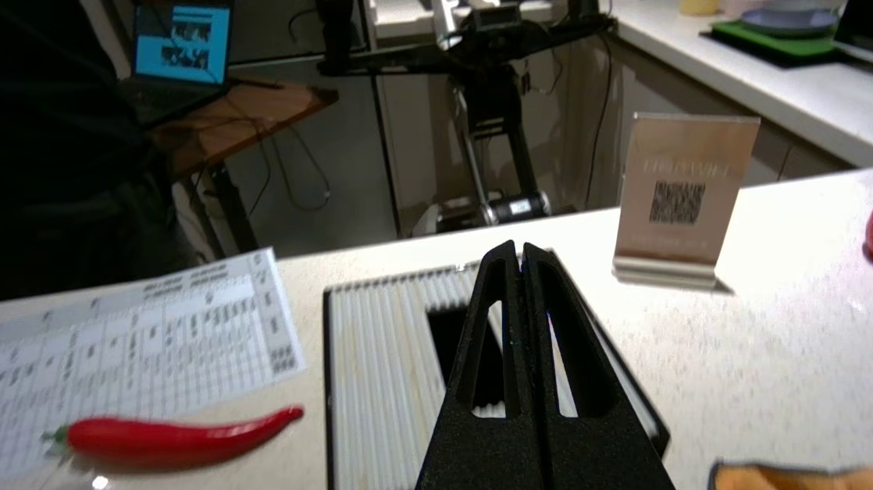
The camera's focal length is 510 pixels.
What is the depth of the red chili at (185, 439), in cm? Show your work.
True span ≈ 14.1 cm
Edges: (70, 447), (277, 434)
Apparent span = sqrt((277 - 70)^2 + (447 - 434)^2) = 207 px
Distance = focal length * true span / apparent span = 510 * 14.1 / 207 = 34.7 cm
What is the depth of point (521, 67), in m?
1.495
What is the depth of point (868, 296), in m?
0.472
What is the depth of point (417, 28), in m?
1.565
